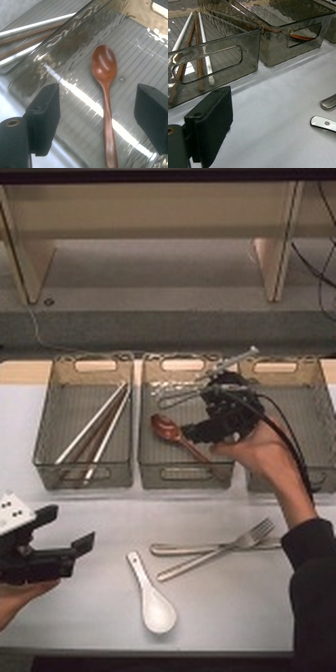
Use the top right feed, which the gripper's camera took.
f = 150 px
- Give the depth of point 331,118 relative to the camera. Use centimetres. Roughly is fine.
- The depth is 20 centimetres.
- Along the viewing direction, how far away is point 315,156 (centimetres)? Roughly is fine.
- About 16 centimetres from the camera.
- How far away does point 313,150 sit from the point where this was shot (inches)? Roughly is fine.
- Roughly 7 inches.
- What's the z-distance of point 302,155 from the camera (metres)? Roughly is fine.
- 0.16 metres from the camera.
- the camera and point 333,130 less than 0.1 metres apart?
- no
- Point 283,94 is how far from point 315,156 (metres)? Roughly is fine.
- The distance is about 0.09 metres.
